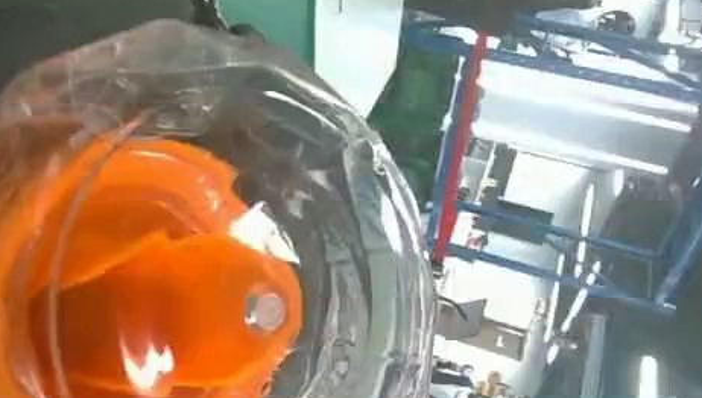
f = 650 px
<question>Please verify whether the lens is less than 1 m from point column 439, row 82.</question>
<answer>No.</answer>
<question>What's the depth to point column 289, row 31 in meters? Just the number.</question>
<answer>0.8</answer>
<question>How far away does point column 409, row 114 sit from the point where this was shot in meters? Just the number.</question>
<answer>2.7</answer>
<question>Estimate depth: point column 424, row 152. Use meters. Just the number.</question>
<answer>2.8</answer>
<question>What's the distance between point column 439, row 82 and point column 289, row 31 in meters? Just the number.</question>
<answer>1.9</answer>
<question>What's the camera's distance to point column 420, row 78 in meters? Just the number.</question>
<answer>2.6</answer>
